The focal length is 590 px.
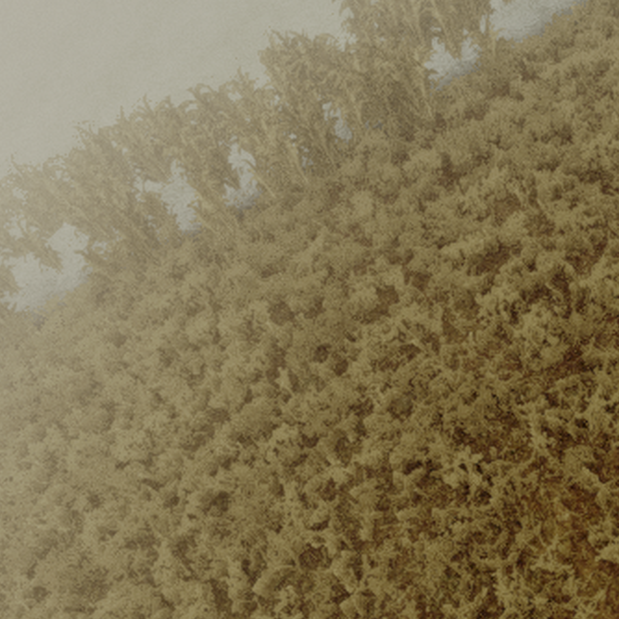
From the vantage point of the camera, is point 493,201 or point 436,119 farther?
point 436,119

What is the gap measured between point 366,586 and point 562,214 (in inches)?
216

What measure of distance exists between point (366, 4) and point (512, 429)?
1067 centimetres

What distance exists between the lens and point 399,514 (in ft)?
24.0

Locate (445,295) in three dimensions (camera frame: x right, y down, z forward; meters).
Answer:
(2.09, -0.24, 8.91)

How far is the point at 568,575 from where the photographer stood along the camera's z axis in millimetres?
6322

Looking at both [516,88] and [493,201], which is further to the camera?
[516,88]

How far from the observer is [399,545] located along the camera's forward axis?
23.9ft

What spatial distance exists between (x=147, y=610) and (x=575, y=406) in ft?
19.9

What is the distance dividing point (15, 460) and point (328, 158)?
7.89 m

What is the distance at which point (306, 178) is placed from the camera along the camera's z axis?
1157 centimetres

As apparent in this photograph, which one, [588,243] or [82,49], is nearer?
[588,243]

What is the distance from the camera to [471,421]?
24.6 feet

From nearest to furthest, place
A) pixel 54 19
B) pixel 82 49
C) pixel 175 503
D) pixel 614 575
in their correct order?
pixel 614 575
pixel 175 503
pixel 82 49
pixel 54 19

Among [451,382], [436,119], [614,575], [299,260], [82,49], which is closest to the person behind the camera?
[614,575]

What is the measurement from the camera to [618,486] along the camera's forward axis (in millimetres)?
6529

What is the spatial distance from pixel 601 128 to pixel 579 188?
1.13 metres

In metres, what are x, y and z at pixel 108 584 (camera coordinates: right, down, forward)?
(-2.81, 3.85, 8.86)

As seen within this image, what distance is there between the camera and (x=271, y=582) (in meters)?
7.68

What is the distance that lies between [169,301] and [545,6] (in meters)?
9.97

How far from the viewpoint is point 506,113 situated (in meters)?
10.0

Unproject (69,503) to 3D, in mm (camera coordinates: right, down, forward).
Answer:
(-3854, 3096, 10104)

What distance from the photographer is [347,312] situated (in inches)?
352
